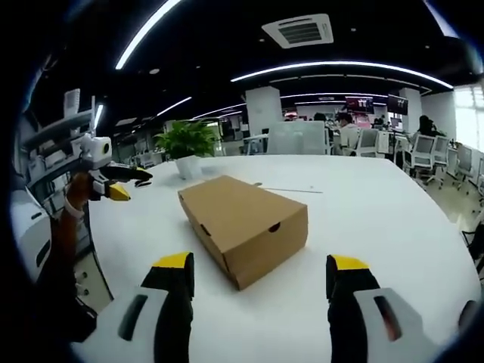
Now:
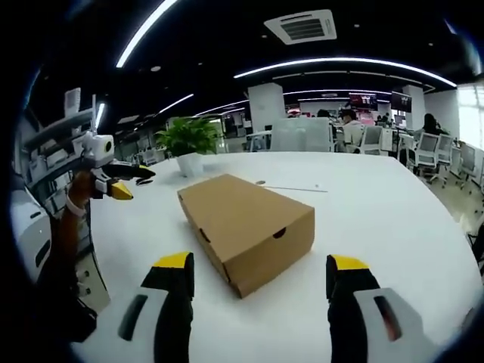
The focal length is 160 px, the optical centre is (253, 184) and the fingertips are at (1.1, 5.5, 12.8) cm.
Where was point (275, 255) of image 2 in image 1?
[271, 249]
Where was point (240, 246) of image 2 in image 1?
[238, 238]
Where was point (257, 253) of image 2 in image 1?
[254, 245]
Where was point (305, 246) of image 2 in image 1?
[300, 242]
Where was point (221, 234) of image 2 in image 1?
[221, 228]
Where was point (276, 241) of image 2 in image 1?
[272, 235]
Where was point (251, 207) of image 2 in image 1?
[248, 205]
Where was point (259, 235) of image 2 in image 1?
[255, 229]
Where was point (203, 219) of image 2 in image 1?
[204, 216]
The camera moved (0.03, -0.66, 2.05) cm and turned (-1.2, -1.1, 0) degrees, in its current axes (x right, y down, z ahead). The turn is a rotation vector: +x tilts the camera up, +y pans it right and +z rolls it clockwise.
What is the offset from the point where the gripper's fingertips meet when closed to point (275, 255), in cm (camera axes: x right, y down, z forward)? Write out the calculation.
Same point in image 1: (271, 249)
Lens distortion: too large to triangulate
Estimated depth ≈ 19.8 cm
Right of the camera ≈ 3.0 cm
Down from the camera ≈ 9.6 cm
Offset = (right, down, depth) − fingertips = (3.0, 9.6, 19.8) − (1.1, 5.5, 12.8) = (1.9, 4.1, 7.0) cm
Between the fingers? no
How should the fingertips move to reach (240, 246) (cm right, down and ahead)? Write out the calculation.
Same point in image 1: (238, 238)
Lens distortion: small
Without the rotation = (238, 238) rotated by (1.2, 1.1, 0) degrees = (241, 234)
Disparity in y = 234 − 246 = -12 px
Pixels from centre = 234 − 184 = 50 px
Depth = (focal length × move down − pixels from centre × move ahead) / disparity = (160 × (-0.66) − 50 × 2.05) / (-12) = (-105.6 − 102.5) / (-12) = -208.1 / (-12) = 17.3 cm
Right of the camera ≈ -1.6 cm
Down from the camera ≈ 7.1 cm
Offset = (right, down, depth) − fingertips = (-1.6, 7.1, 17.3) − (1.1, 5.5, 12.8) = (-2.7, 1.6, 4.5) cm
Between the fingers? no
